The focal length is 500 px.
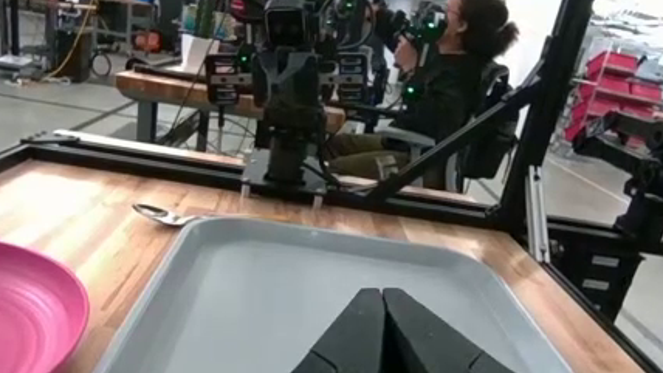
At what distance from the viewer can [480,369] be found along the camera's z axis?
6.7cm

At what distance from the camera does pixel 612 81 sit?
5417 mm

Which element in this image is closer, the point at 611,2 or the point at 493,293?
the point at 493,293

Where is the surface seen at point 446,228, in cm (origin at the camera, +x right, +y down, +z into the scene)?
(17.5, 6.4, 75.5)

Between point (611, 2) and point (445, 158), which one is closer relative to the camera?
point (445, 158)

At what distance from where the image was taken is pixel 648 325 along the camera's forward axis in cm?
246.7

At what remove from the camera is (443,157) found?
74.6 centimetres

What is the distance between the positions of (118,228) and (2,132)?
3211 millimetres

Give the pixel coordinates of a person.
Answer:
(451, 68)

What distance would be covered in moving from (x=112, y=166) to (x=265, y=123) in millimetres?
228

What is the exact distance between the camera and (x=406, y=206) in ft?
2.514

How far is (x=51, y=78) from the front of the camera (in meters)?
4.917

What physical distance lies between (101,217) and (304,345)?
0.310 meters

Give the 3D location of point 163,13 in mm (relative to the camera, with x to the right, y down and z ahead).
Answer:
(-1574, -1616, 4845)

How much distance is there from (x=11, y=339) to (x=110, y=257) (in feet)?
0.480

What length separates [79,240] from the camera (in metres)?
0.515

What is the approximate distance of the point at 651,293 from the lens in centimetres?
289.5

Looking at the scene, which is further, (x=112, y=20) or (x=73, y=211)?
(x=112, y=20)
